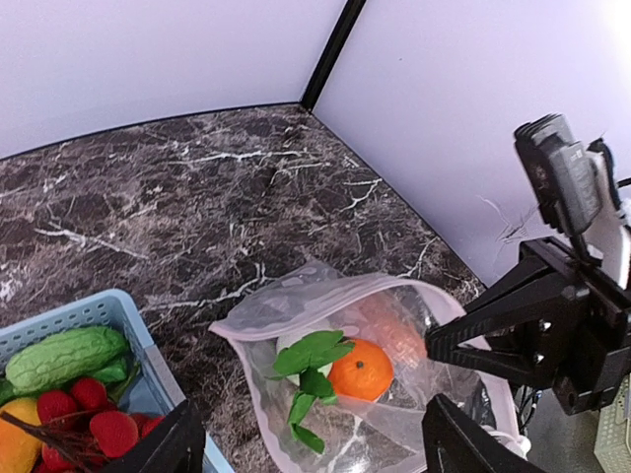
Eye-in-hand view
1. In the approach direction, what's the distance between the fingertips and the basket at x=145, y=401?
~13.2 centimetres
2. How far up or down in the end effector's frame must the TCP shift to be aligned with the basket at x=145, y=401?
down 18.1 centimetres
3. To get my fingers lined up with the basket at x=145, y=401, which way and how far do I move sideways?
left 16.6 centimetres
